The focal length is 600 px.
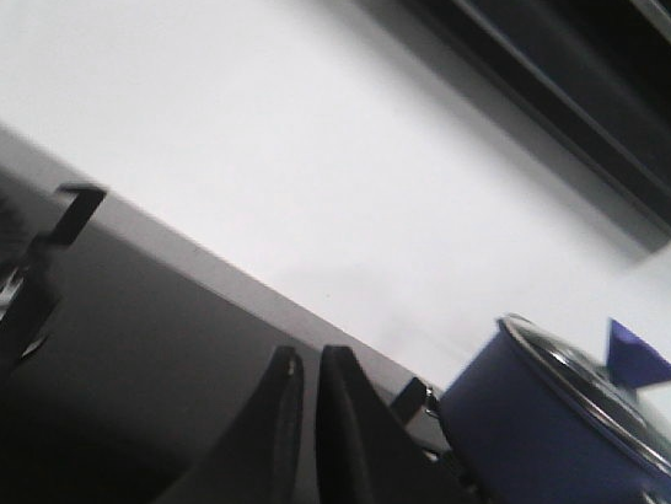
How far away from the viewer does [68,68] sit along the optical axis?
519 mm

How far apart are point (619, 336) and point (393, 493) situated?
40.0 cm

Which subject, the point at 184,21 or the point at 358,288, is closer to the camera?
the point at 184,21

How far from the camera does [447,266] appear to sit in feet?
2.236

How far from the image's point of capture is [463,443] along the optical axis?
0.410 m

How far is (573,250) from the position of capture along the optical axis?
706 millimetres

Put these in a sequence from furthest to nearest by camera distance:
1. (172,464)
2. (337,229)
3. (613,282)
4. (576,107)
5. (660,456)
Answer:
(613,282)
(337,229)
(576,107)
(660,456)
(172,464)

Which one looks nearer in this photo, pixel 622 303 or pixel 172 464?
pixel 172 464

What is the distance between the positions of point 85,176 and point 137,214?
2.30 inches

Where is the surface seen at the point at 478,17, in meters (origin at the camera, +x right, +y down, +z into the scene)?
(0.123, -0.201, 0.518)

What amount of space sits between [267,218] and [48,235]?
0.836 ft

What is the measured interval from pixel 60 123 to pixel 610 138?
513mm

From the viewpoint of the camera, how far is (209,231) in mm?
608

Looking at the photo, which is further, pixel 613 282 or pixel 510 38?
pixel 613 282

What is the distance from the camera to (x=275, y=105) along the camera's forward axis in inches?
22.46

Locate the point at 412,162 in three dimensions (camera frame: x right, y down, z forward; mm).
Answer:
(79, -92, 625)

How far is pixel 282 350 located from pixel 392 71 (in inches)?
20.32

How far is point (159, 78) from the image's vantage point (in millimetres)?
537

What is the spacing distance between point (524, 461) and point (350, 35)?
38.7cm

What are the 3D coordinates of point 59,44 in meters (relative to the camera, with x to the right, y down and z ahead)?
(-0.238, -0.179, 0.510)

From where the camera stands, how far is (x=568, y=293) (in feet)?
2.383

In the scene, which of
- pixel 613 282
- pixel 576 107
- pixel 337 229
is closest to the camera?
pixel 576 107

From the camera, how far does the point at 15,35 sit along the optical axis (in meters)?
0.501
